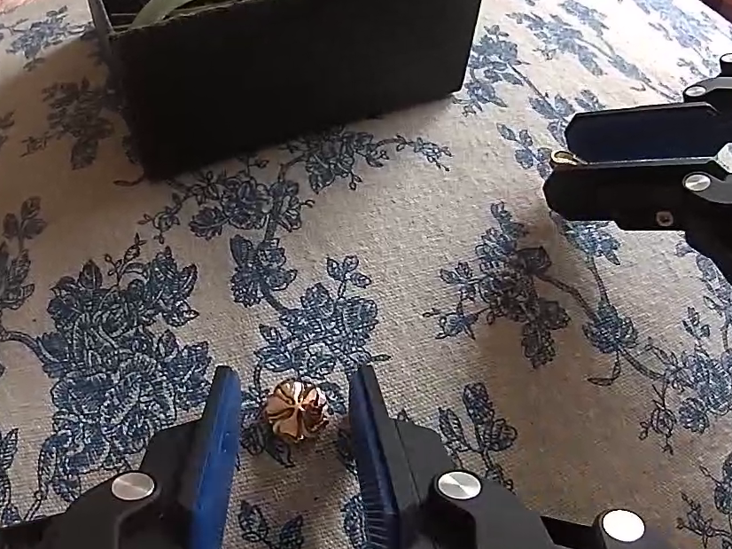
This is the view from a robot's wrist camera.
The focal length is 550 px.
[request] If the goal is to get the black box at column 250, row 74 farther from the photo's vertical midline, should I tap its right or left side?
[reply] Right.
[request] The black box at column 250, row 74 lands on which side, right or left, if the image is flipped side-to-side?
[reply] Right.
